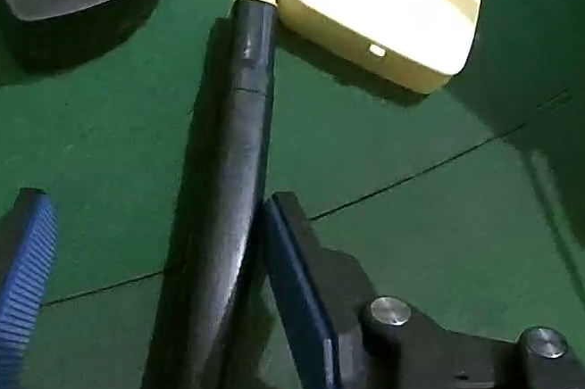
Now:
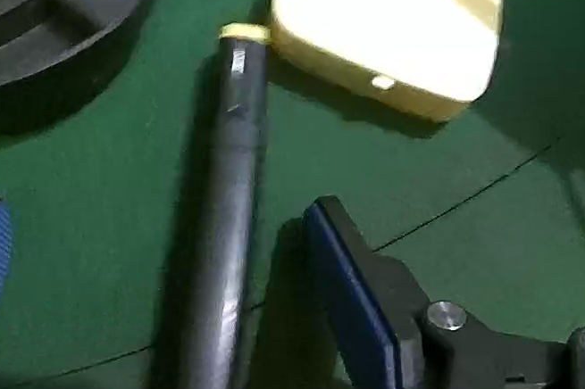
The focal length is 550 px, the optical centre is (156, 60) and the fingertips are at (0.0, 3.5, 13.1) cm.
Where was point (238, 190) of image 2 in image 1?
[252, 128]
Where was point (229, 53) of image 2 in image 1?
[244, 13]
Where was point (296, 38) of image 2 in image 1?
[304, 6]
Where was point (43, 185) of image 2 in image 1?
[70, 115]
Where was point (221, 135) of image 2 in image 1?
[236, 81]
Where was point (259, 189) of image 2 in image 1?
[268, 132]
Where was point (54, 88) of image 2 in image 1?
[88, 29]
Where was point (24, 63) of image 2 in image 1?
[64, 3]
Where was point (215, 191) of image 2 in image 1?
[230, 130]
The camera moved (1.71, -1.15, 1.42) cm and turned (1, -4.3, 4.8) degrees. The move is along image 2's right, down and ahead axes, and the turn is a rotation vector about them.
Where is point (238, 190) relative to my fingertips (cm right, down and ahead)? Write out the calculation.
Same point in image 1: (252, 128)
Lens distortion: small
With the camera's turn undone = (252, 128) rotated by (-1, 4.3, -4.8) degrees = (301, 129)
Disparity in x = 301 - 238 = 63 px
Pixels from centre = 301 - 156 = 145 px
Depth = (focal length * move right - pixels from centre * move ahead) / disparity = (550 * 1.71 - 145 * 1.42) / 63 = (940.5 - 205.9) / 63 = 734.6 / 63 = 11.7 cm
Right of the camera = (x - centre x) * depth / focal length = (238 - 156) * 11.7 / 550 = 1.7 cm
Down from the camera = (y - centre y) * depth / focal length = (190 - 60) * 11.7 / 550 = 2.8 cm
Offset = (right, down, depth) - fingertips = (1.7, 2.8, 11.7) - (0.0, 3.5, 13.1) = (1.7, -0.7, -1.4) cm
Would closing now pinch that exact spot? yes
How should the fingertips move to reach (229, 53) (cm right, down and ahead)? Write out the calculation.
Same point in image 1: (244, 13)
Lens distortion: small
With the camera's turn undone = (244, 13) rotated by (-1, 4.3, -4.8) degrees = (283, 13)
Disparity in x = 283 - 229 = 54 px
Pixels from centre = 283 - 156 = 127 px
Depth = (focal length * move right - pixels from centre * move ahead) / disparity = (550 * 1.71 - 127 * 1.42) / 54 = (940.5 - 180.34) / 54 = 760.16 / 54 = 14.1 cm
Right of the camera = (x - centre x) * depth / focal length = (229 - 156) * 14.1 / 550 = 1.9 cm
Down from the camera = (y - centre y) * depth / focal length = (53 - 60) * 14.1 / 550 = -0.2 cm
Offset = (right, down, depth) - fingertips = (1.9, -0.2, 14.1) - (0.0, 3.5, 13.1) = (1.9, -3.7, 1.0) cm
Would closing now pinch that exact spot? no
